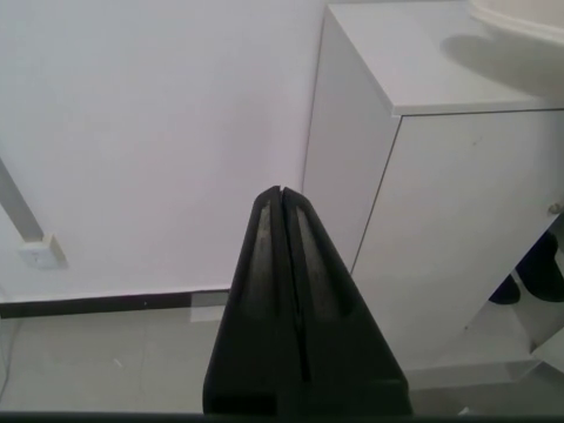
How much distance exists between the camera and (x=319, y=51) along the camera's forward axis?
0.567m

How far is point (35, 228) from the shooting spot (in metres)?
0.726

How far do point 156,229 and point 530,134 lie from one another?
0.642 meters

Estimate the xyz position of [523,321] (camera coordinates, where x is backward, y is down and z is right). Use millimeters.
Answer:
(-871, 237, 517)

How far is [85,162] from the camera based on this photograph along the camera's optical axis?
0.642 m

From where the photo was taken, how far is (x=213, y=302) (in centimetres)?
98.5

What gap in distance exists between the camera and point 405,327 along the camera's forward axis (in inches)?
25.03

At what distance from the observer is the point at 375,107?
0.370 metres

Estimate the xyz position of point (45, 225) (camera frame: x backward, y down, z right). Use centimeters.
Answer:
(-72.9, 2.7, -46.9)

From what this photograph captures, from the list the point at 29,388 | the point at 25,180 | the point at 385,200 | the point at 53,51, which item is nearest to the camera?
the point at 385,200

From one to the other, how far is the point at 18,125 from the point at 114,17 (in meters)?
0.243

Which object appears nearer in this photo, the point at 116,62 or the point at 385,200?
the point at 385,200

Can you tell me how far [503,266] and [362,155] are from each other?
28.0 centimetres

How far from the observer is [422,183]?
1.282ft

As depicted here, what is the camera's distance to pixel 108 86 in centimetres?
55.8

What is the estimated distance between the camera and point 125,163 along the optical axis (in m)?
0.655

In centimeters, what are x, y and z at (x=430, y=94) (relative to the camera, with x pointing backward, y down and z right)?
(-33.8, -9.9, 12.4)

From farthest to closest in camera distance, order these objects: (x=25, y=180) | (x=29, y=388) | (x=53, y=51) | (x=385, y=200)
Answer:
(x=29, y=388) → (x=25, y=180) → (x=53, y=51) → (x=385, y=200)

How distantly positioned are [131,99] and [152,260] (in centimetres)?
39.5

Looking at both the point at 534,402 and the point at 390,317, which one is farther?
the point at 534,402

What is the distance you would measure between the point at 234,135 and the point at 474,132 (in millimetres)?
389

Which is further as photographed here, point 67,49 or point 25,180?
point 25,180

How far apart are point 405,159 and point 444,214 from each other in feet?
0.350
